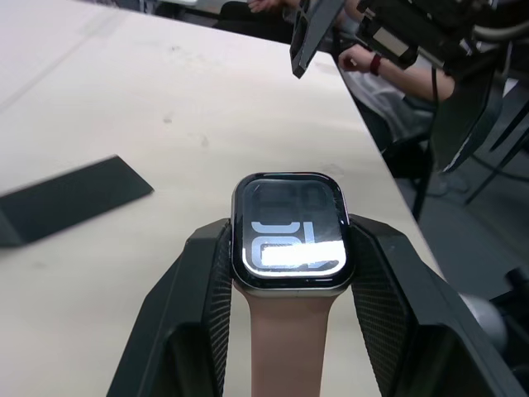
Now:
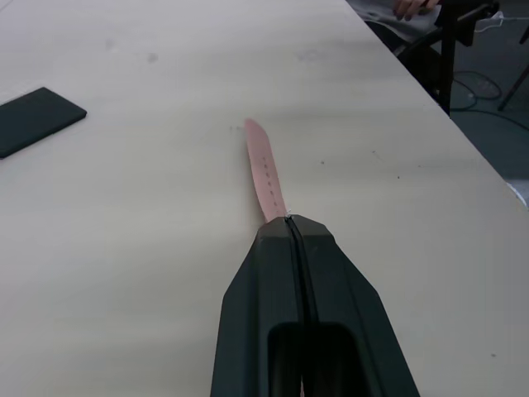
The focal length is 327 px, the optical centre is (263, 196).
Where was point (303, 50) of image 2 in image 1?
[326, 161]
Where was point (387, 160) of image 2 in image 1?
hidden
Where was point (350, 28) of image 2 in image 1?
[364, 147]
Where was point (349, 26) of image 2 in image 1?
[363, 145]
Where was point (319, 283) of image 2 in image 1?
on the gripper
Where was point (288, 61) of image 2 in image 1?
[314, 170]
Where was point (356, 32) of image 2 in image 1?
[369, 153]
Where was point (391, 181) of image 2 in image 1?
hidden
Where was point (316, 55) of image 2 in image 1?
[336, 170]
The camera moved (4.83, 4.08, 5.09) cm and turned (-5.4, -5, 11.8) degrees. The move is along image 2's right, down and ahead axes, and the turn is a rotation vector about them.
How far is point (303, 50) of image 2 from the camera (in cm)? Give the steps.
Match in image 1: (326, 161)
Lens distortion: small
With the camera's turn undone = (326, 161) rotated by (5.4, 5, -11.8) degrees = (345, 113)
Disparity in y = 113 - 50 = 63 px
Pixels from centre = 113 - 196 = -83 px
Depth = (focal length · move down - pixels from centre · move ahead) / disparity = (327 · 4.08 - (-83) · 5.09) / 63 = (1334.16 - (-422.47)) / 63 = 1756.63 / 63 = 27.9 cm
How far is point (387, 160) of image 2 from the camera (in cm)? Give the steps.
Match in image 1: hidden, so can't triangulate
Depth ≈ 17.3 cm
